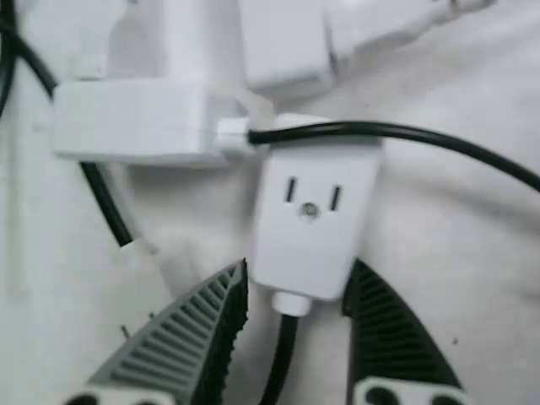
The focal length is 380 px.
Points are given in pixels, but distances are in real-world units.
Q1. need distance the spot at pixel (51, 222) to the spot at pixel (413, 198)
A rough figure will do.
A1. 10 centimetres

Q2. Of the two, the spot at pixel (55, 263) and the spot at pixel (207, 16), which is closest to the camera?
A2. the spot at pixel (207, 16)

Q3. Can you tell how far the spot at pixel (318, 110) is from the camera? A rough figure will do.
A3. 9 centimetres

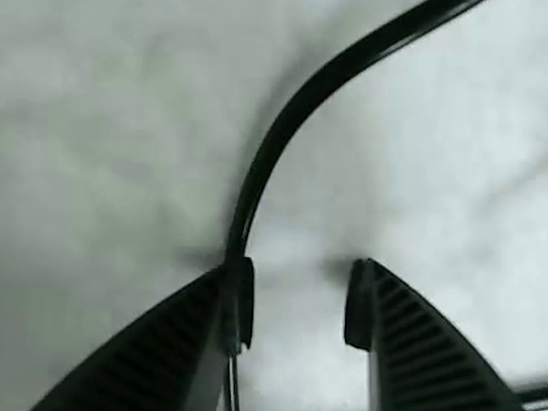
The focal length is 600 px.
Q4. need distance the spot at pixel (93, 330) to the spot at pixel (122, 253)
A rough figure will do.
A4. 2 centimetres

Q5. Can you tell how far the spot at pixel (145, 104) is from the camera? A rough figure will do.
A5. 12 centimetres

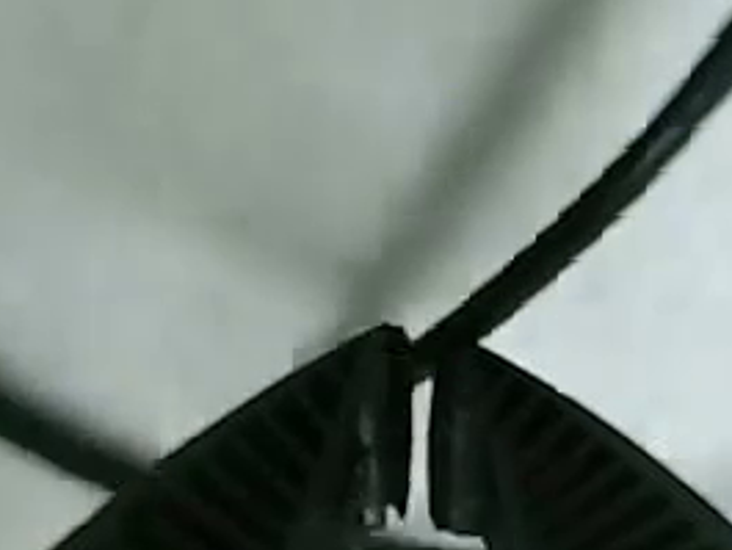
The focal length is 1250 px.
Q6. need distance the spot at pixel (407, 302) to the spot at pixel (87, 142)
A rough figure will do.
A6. 4 centimetres

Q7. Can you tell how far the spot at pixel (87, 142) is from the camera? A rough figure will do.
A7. 12 centimetres

